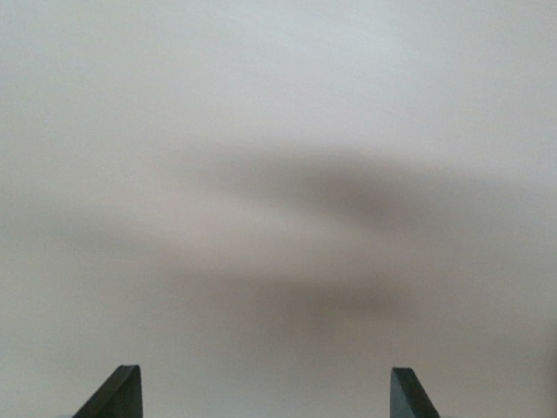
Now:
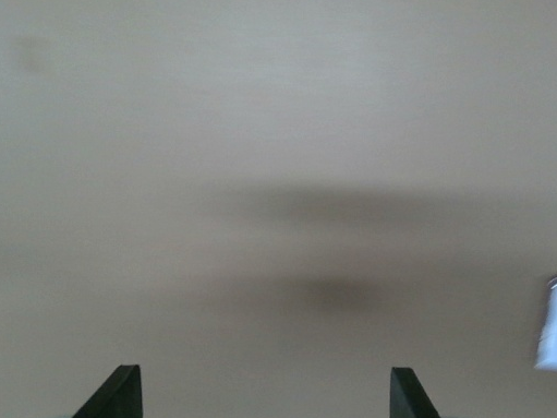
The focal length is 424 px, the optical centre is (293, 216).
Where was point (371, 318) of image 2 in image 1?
[333, 354]
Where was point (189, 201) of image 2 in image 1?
[120, 172]
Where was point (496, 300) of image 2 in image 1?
[496, 359]
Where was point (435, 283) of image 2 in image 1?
[422, 325]
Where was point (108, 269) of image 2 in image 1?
[12, 241]
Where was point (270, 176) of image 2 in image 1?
[228, 155]
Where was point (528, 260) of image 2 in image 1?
[547, 315]
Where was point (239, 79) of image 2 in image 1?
[201, 16]
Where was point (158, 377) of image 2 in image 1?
[65, 380]
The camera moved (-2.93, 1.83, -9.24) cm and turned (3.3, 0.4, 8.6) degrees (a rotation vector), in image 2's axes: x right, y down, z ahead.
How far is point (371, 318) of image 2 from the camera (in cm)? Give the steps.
Match in image 1: (333, 354)
Lens distortion: small
With the camera's turn undone = (333, 354) rotated by (-3.3, -0.4, -8.6) degrees = (353, 374)
Disparity in y = 374 - 318 = 56 px
Pixels from centre = 374 - 216 = 158 px
Depth = (focal length * move down - pixels from centre * move ahead) / disparity = (424 * 1.83 - 158 * (-9.24)) / 56 = (775.92 - (-1459.92)) / 56 = 2235.84 / 56 = 39.9 cm
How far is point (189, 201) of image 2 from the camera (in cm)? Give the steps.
Match in image 1: (120, 172)
Lens distortion: small
With the camera's turn undone = (120, 172) rotated by (-3.3, -0.4, -8.6) degrees = (114, 223)
Disparity in x = 114 - 189 = -75 px
Pixels from centre = 114 - 293 = -179 px
Depth = (focal length * move right - pixels from centre * move ahead) / disparity = (424 * (-2.93) - (-179) * (-9.24)) / (-75) = (-1242.32 - 1653.96) / (-75) = -2896.28 / (-75) = 38.6 cm
